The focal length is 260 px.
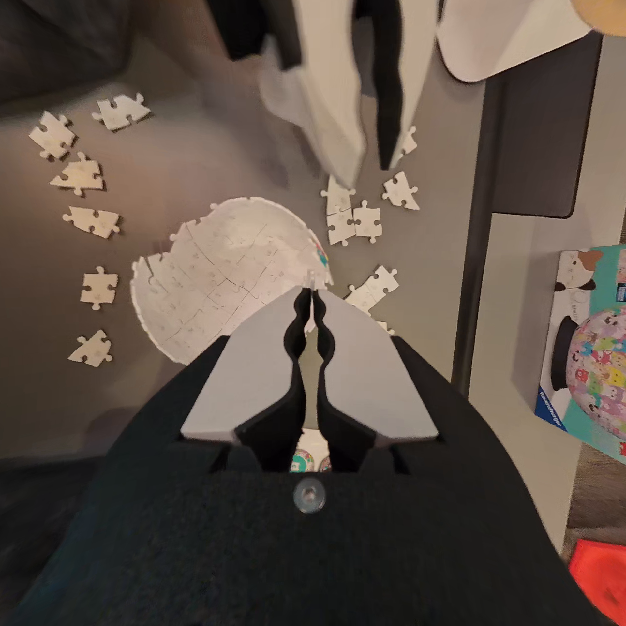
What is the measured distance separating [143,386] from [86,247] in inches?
5.51

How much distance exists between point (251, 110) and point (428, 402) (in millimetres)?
286

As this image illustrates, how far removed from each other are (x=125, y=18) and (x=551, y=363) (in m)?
0.518

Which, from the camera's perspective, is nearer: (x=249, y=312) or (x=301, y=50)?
(x=301, y=50)

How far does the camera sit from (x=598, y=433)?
24.8 centimetres

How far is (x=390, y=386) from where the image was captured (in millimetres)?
76

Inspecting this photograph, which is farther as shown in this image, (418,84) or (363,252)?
(363,252)

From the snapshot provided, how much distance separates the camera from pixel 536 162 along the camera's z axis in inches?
10.81

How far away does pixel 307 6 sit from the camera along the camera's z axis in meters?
0.087

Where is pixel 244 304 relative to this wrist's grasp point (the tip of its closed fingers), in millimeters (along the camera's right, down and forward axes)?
(-65, 2, 109)

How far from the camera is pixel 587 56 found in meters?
0.265

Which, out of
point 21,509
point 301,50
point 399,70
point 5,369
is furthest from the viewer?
point 5,369

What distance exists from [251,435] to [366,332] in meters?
0.053

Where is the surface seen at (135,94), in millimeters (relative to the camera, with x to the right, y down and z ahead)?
(-156, -192, 231)

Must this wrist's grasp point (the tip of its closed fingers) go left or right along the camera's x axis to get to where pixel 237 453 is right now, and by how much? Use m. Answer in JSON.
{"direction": "left", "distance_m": 0.016}

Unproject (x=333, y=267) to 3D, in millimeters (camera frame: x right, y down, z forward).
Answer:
(20, -46, 267)

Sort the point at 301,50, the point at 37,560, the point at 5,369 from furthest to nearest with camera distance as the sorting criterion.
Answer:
the point at 5,369, the point at 37,560, the point at 301,50

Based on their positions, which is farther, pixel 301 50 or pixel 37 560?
pixel 37 560

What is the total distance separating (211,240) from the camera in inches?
8.55

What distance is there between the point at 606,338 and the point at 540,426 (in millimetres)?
132

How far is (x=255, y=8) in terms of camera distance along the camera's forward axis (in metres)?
0.106

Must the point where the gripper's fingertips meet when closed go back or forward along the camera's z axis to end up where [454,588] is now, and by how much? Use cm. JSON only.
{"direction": "back", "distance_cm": 10.4}

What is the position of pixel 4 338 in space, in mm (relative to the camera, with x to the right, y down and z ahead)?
(-285, 24, 243)

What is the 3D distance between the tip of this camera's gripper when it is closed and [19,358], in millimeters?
298

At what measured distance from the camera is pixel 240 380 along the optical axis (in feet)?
0.252

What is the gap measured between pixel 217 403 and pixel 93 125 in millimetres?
299

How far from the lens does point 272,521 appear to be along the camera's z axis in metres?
0.046
